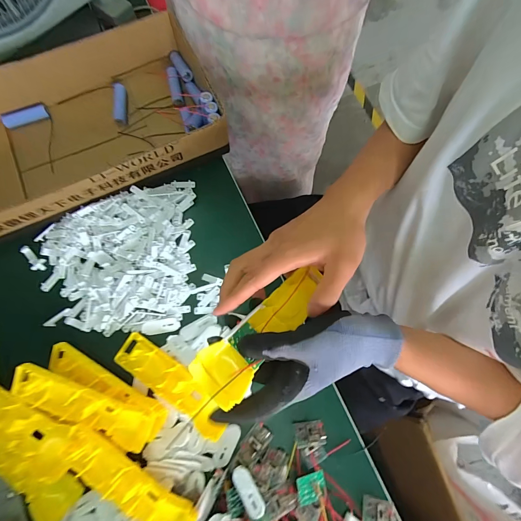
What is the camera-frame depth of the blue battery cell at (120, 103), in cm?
47.0
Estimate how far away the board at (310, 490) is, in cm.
33.8
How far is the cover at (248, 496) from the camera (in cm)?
32.9
